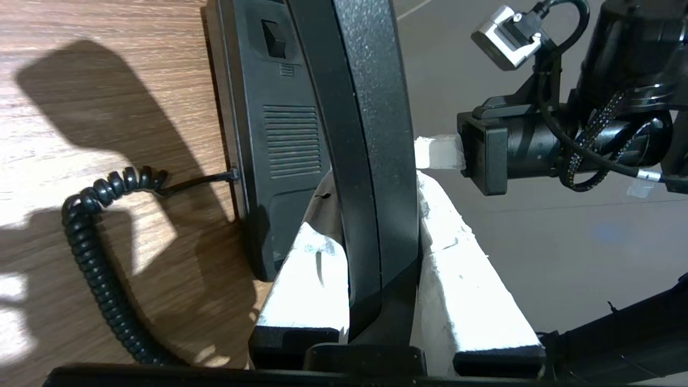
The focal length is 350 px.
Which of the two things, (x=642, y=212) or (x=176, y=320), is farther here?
(x=642, y=212)

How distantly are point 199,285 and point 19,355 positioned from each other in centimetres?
10.4

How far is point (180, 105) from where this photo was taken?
26.1 cm

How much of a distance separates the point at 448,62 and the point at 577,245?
490mm

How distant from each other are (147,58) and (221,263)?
0.527ft

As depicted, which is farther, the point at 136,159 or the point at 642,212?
the point at 642,212

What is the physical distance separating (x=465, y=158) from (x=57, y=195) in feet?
0.96

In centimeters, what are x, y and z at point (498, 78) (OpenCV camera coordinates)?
(32.9, -25.5, 73.5)

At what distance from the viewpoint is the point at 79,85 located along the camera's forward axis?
0.725ft

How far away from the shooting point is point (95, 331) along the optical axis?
22.8 centimetres

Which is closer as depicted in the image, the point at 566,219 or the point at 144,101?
the point at 144,101

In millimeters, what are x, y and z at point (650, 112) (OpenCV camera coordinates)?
(216, -61, 243)

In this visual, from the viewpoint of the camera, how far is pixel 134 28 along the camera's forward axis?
24.7 cm

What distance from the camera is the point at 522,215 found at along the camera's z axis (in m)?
0.79

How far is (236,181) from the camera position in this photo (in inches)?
10.68

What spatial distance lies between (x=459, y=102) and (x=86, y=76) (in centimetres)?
74.3

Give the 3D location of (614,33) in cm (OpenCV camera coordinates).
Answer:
(17.9, -10.9, 22.7)

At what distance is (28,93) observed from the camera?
204mm

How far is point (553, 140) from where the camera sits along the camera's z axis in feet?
0.87

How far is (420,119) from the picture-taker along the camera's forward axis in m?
0.89

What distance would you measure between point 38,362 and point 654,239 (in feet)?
2.87
